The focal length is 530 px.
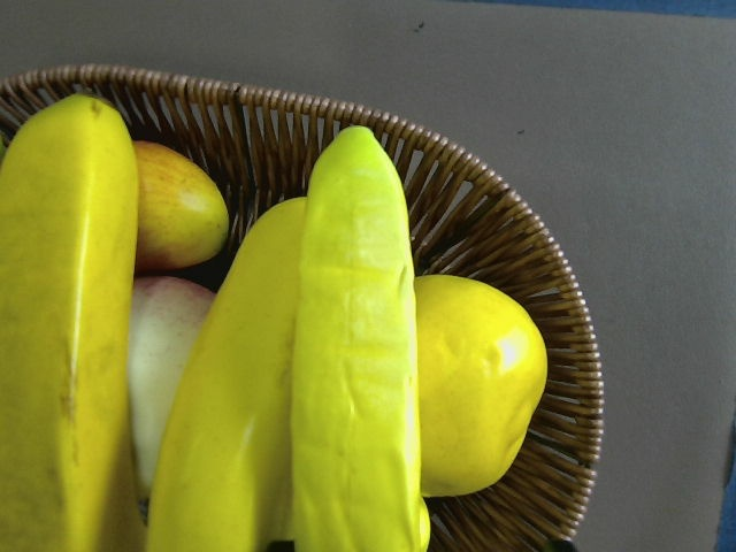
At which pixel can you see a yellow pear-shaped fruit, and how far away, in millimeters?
[477,380], 165 millimeters

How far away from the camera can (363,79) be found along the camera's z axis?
24.0 centimetres

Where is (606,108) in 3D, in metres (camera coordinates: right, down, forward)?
(0.103, -0.072, 0.231)

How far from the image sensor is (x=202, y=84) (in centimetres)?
19.9

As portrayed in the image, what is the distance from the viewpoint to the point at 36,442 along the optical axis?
0.141 m

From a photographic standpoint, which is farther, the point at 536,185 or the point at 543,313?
the point at 536,185

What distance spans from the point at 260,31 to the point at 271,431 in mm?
186

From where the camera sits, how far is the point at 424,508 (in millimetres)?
195

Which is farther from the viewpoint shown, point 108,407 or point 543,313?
point 543,313

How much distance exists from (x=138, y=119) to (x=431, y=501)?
206 mm

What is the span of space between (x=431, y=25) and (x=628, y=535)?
24.4 centimetres

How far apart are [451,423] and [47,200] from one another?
136 millimetres

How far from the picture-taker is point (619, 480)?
0.775ft

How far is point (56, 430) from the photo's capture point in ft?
0.460

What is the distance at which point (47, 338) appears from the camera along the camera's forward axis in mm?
143

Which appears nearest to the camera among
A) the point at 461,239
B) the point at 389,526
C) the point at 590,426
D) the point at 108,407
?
the point at 389,526

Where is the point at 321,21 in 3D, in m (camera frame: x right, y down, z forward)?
(-0.022, -0.115, 0.241)

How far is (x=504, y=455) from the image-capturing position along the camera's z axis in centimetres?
17.7
